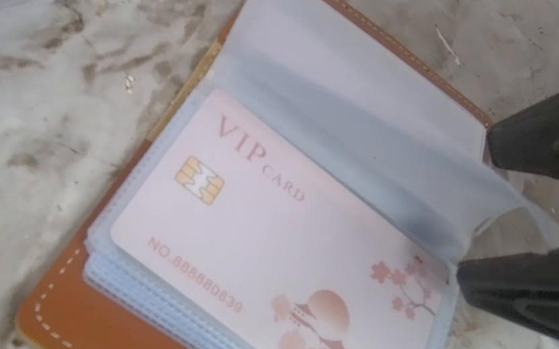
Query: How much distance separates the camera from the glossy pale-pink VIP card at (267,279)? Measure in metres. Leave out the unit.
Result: 0.112
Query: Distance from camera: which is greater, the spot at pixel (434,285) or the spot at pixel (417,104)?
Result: spot at pixel (417,104)
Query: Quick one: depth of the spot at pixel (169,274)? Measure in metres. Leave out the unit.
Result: 0.101
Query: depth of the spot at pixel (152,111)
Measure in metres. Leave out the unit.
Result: 0.134
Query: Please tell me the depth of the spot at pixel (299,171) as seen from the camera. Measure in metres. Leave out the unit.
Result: 0.132
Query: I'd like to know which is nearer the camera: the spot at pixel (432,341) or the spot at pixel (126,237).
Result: spot at pixel (126,237)
